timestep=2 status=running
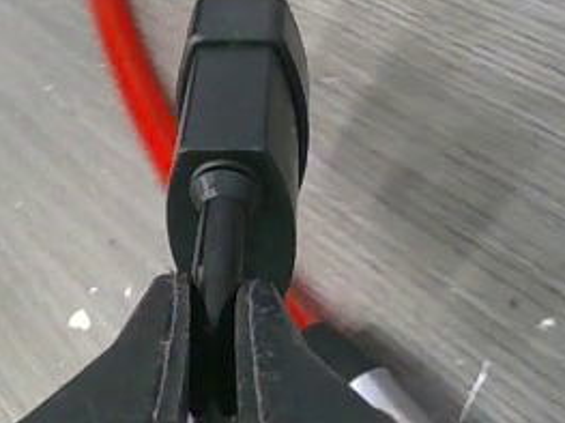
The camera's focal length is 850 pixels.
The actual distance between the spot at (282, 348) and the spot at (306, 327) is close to 13 centimeters.
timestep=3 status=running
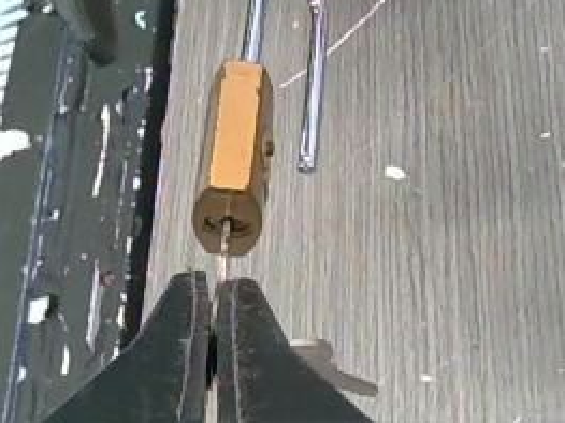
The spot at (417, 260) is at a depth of 31 centimeters.
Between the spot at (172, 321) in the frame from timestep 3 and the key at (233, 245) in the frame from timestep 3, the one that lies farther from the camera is the key at (233, 245) in the frame from timestep 3.
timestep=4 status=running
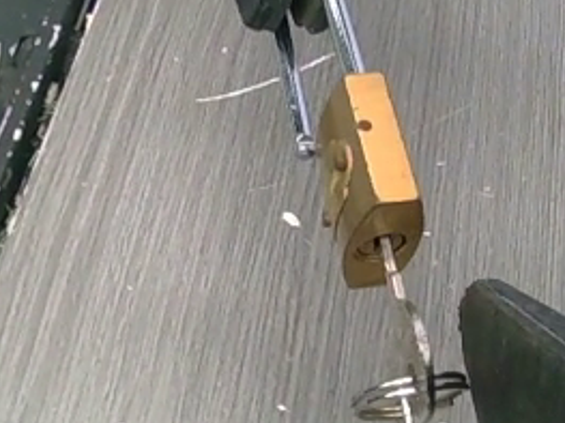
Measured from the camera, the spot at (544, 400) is 11 centimeters away.
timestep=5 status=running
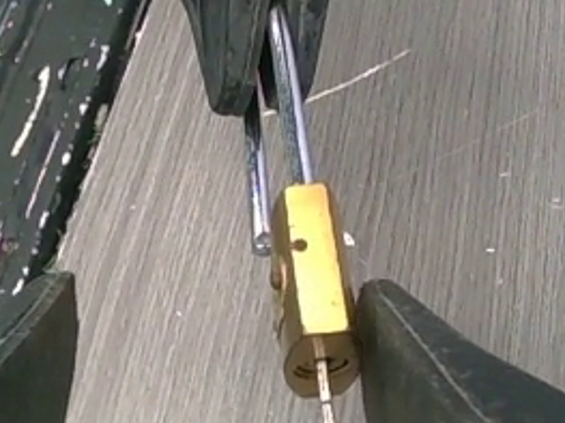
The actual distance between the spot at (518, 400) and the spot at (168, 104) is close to 31 centimeters.
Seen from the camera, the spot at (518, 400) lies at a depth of 9 centimeters.
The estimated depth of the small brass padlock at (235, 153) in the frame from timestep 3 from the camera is 14 centimeters.
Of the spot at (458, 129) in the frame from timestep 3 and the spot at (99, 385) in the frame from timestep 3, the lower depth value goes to the spot at (99, 385) in the frame from timestep 3.
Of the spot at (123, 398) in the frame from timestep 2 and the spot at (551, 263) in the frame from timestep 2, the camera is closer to the spot at (123, 398) in the frame from timestep 2.
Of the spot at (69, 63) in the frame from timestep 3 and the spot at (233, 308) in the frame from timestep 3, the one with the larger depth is the spot at (69, 63) in the frame from timestep 3.
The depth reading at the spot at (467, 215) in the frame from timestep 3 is 31 centimeters.
